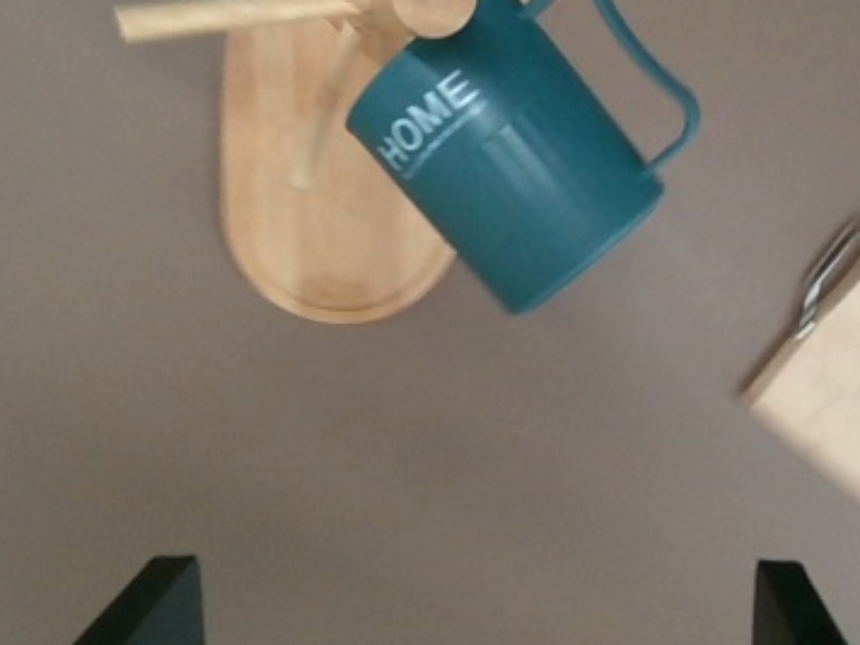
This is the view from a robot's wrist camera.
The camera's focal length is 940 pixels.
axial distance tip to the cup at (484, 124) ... 16cm
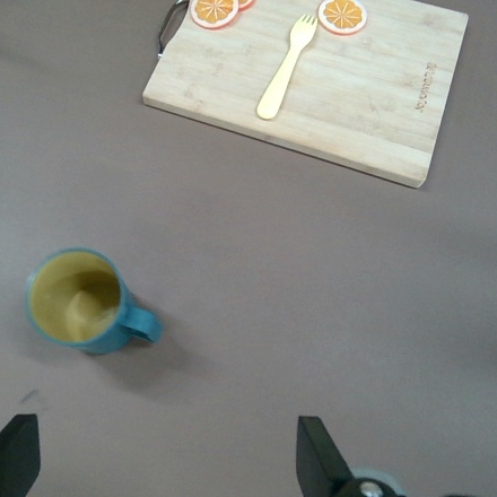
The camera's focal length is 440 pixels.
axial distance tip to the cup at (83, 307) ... 28cm
